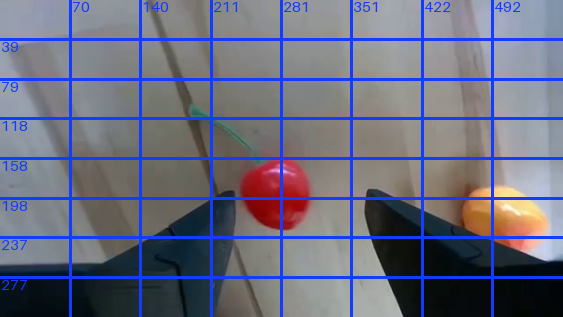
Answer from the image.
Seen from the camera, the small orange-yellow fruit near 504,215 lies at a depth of 13 centimeters.
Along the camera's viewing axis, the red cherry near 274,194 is 10 centimeters out.
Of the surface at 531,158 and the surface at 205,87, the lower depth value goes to the surface at 205,87.
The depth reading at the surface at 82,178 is 10 centimeters.
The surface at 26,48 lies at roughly 9 centimeters from the camera.
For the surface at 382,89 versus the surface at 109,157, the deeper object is the surface at 382,89.
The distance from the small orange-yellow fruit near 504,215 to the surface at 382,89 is 8 centimeters.
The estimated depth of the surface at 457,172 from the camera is 14 centimeters.
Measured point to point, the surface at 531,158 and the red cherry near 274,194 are 15 centimeters apart.
